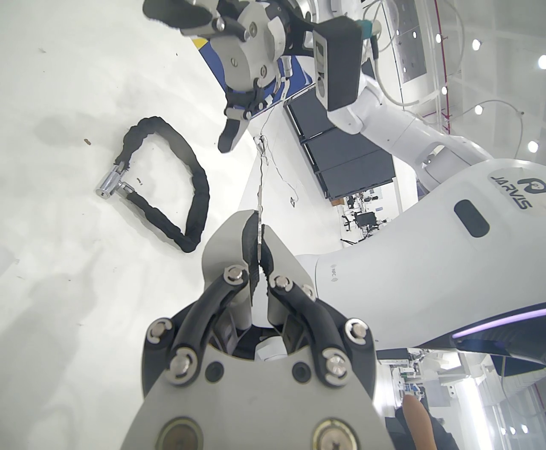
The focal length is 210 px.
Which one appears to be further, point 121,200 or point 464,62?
point 464,62

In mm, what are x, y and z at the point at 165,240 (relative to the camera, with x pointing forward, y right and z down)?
(327, -154, 20)

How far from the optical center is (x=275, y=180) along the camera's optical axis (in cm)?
258.2

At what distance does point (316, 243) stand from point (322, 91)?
3.288m

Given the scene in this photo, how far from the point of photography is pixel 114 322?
0.234 m

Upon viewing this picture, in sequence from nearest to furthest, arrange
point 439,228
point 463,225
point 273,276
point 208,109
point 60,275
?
point 273,276 → point 60,275 → point 463,225 → point 439,228 → point 208,109

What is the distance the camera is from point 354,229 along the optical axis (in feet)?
19.081

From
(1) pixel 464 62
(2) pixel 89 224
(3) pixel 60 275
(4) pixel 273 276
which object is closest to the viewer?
(4) pixel 273 276

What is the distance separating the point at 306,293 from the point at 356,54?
7.70 inches

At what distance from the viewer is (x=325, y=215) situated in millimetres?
4496

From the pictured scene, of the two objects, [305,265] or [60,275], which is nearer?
[60,275]

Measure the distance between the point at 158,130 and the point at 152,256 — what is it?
23.4 cm

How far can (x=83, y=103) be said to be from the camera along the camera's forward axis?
270 millimetres

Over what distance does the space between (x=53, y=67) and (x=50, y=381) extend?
1.244 ft

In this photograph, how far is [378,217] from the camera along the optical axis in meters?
5.849

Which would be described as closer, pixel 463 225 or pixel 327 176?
pixel 463 225

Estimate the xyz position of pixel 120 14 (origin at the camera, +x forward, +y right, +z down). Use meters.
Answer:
(0.361, -0.282, -0.427)

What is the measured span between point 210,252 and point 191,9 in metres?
0.189

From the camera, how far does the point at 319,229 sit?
12.327 feet

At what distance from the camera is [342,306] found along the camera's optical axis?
1.217 feet

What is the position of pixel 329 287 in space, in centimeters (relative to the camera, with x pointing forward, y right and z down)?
(39.5, 13.2, 11.4)

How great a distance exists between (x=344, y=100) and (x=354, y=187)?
4970 mm

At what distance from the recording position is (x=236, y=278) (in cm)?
8.8
